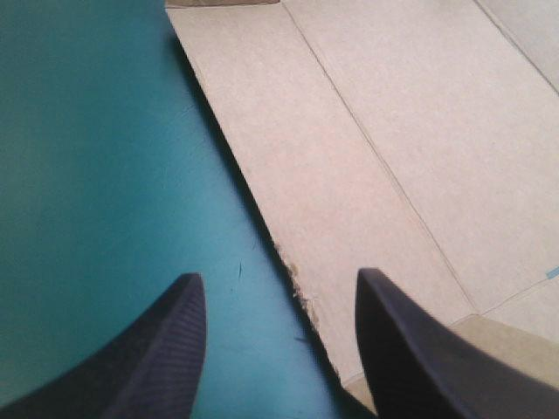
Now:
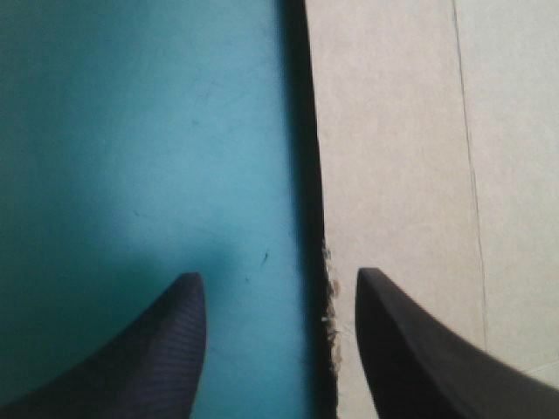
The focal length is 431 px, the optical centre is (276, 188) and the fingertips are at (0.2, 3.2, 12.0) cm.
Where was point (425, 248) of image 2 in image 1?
[361, 223]
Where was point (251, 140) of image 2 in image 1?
[204, 196]
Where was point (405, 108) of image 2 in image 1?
[305, 137]
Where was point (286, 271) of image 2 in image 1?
[260, 276]
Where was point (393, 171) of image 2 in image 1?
[310, 178]
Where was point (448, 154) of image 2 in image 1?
[355, 156]
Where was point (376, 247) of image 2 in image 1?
[316, 233]
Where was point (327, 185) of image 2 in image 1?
[260, 202]
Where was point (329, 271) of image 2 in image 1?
[284, 258]
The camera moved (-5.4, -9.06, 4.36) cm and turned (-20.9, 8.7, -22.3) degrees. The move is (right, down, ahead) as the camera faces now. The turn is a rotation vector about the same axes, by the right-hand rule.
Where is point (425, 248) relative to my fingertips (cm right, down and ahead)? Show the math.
Match in image 1: (361, 223)
Lens distortion: small
Corrected for the turn = (361, 223) rotated by (20.9, -8.7, 22.3) degrees = (308, 85)
Parallax in y = 85 − 248 = -163 px
Pixels from centre = 85 − 188 = -103 px
Depth = (focal length × move down − pixels from centre × move ahead) / parallax = (431 × (-9.06) − (-103) × 4.36) / (-163) = (-3904.86 − (-449.08)) / (-163) = -3455.78 / (-163) = 21.2 cm
Right of the camera = (x − centre x) × depth / focal length = (425 − 276) × 21.2 / 431 = 7.3 cm
Down from the camera = (y − centre y) × depth / focal length = (248 − 188) × 21.2 / 431 = 3.0 cm
Offset = (right, down, depth) − fingertips = (7.3, 3.0, 21.2) − (0.2, 3.2, 12.0) = (7.1, -0.2, 9.2) cm
Between the fingers? no
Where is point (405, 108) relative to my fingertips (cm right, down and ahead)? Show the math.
Match in image 1: (305, 137)
Lens distortion: small
Corrected for the turn = (305, 137) rotated by (20.9, -8.7, 22.3) degrees = (292, -29)
Parallax in y = -29 − 108 = -137 px
Pixels from centre = -29 − 188 = -217 px
Depth = (focal length × move down − pixels from centre × move ahead) / parallax = (431 × (-9.06) − (-217) × 4.36) / (-137) = (-3904.86 − (-946.12)) / (-137) = -2958.74 / (-137) = 21.6 cm
Right of the camera = (x − centre x) × depth / focal length = (405 − 276) × 21.6 / 431 = 6.5 cm
Down from the camera = (y − centre y) × depth / focal length = (108 − 188) × 21.6 / 431 = -4.0 cm
Offset = (right, down, depth) − fingertips = (6.5, -4.0, 21.6) − (0.2, 3.2, 12.0) = (6.3, -7.2, 9.6) cm
Between the fingers? no
